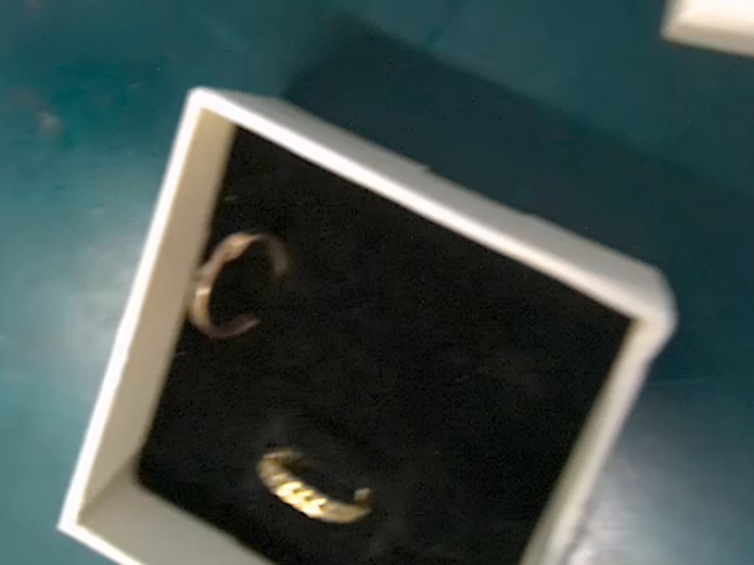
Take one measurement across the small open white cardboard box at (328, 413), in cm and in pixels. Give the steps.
Actual size ≈ 8.8 cm
Edge pixels: (122, 317), (577, 529)
Size in the image = sqrt((577 - 122)^2 + (529 - 317)^2) = 502 px
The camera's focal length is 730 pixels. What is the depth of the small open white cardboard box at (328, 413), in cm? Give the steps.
Distance = focal length * actual size / size in the image = 730 * 8.8 / 502 = 12.8 cm
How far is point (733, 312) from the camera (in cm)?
13.9
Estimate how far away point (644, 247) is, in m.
0.141
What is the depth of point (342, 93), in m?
0.151
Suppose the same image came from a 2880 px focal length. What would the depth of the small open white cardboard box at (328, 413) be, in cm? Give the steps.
Distance = focal length * actual size / size in the image = 2880 * 8.8 / 502 = 50.5 cm
